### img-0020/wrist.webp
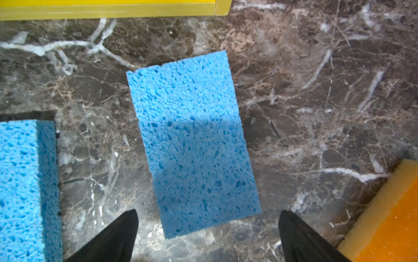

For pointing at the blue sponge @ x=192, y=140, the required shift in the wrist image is up.
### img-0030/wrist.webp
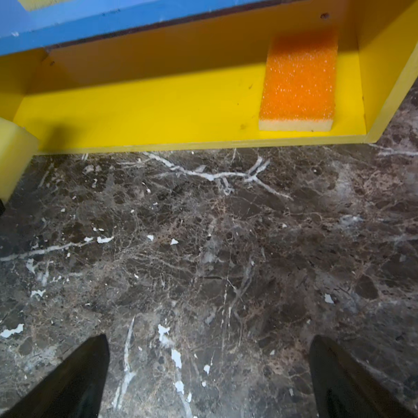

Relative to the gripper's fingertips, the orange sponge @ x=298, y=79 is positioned 9.6 cm right, 9.6 cm up and 20.6 cm forward.
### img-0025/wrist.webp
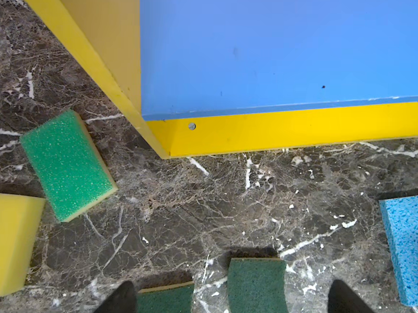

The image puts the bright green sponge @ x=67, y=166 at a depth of 29.9 cm.
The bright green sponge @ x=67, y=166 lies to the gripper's left.
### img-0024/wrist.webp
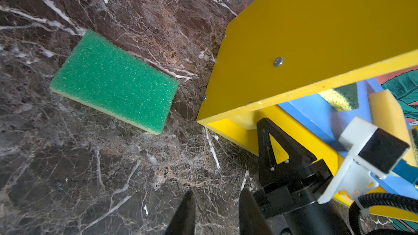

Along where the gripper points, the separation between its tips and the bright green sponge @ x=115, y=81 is 12.7 cm.
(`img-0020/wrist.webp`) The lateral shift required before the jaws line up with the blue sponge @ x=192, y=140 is 1.0 cm left.
